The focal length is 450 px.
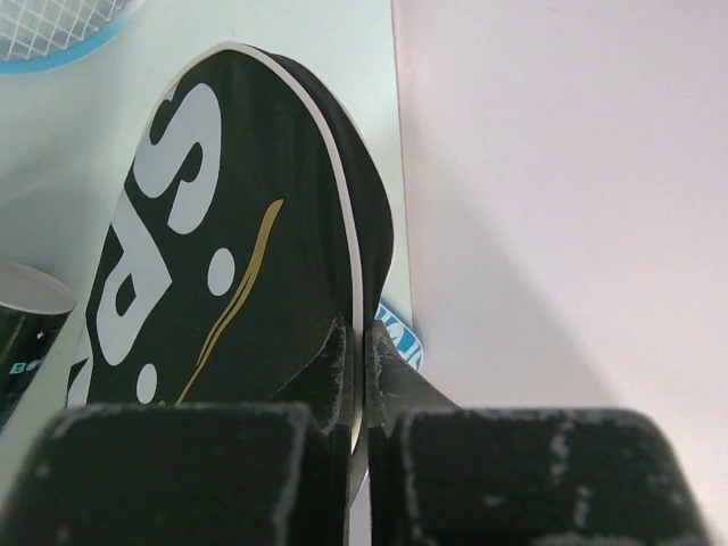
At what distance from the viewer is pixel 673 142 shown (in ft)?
1.122

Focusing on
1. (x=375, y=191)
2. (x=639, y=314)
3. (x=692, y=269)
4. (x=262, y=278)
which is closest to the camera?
(x=375, y=191)

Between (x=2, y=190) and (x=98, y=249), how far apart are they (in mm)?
75

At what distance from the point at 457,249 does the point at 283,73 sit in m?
0.478

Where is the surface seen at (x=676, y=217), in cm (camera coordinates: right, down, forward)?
(26.6, -5.1, 37.9)

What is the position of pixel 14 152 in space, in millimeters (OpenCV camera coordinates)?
(-217, -76, 270)

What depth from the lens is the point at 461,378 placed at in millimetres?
916

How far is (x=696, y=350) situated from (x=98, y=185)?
56.6 centimetres

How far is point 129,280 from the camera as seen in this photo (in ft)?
0.906

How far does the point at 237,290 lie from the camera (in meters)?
0.195

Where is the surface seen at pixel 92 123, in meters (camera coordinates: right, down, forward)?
(-0.183, -0.102, 0.293)

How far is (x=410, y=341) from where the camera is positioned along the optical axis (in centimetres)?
88.1

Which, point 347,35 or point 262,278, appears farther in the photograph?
point 347,35

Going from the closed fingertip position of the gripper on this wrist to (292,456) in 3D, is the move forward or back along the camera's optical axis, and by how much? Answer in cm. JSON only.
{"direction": "back", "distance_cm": 11.3}

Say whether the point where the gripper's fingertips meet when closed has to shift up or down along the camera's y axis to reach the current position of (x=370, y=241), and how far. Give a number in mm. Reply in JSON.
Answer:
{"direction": "up", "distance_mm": 29}

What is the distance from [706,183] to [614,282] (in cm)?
14.9

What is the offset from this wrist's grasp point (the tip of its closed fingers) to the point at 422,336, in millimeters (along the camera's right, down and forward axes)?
(114, 105, 765)

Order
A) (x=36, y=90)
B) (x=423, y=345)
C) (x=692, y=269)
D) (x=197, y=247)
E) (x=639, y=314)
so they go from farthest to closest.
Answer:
(x=423, y=345)
(x=639, y=314)
(x=692, y=269)
(x=36, y=90)
(x=197, y=247)

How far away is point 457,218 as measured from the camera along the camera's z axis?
0.592m

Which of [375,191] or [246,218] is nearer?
[375,191]

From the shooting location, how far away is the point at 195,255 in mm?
228

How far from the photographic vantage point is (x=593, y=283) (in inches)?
19.47

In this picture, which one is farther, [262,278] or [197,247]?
[197,247]

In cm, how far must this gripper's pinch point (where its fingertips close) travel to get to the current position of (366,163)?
5.8

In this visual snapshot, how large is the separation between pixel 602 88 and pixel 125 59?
13.92 inches

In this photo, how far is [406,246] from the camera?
0.717 metres

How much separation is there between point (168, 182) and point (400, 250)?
1.563 ft
